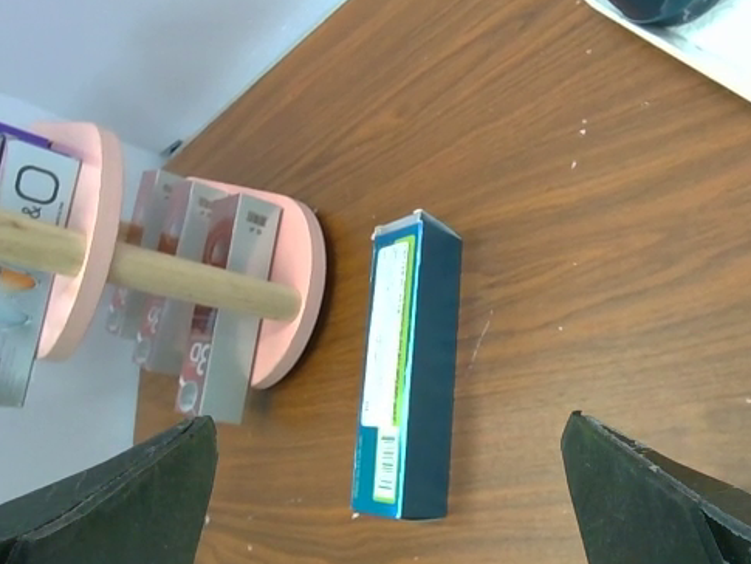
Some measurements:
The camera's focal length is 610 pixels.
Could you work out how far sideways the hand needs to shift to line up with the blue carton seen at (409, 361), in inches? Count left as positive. -0.4
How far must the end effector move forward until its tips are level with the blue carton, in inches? 6.1
